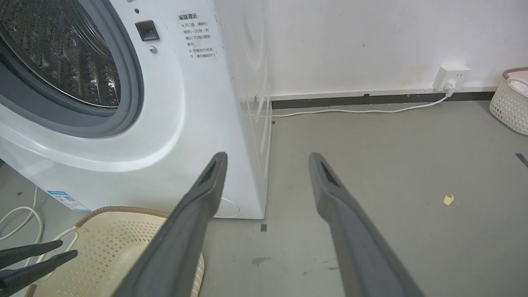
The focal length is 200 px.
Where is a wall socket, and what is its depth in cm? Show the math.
Pixel: (455, 72)
Edges: (435, 79), (468, 77)
Size in the image = √((468 − 435)² + (79 − 77)²) = 33 px
Physical size ≈ 11.8 cm
Depth = focal length × physical size / size in the image = 200 × 11.8 / 33 = 71.5 cm
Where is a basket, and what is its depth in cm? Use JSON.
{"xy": [114, 232], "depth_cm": 49.4}
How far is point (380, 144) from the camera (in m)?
0.688
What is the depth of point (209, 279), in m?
0.465
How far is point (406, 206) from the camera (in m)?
0.532
